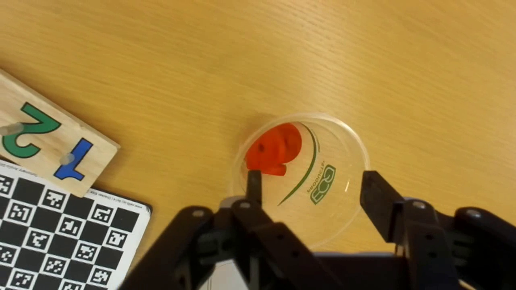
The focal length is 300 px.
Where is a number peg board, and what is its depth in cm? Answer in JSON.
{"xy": [54, 136], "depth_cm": 23.4}
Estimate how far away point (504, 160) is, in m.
0.35
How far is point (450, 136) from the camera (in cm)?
32.6
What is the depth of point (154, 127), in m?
0.26
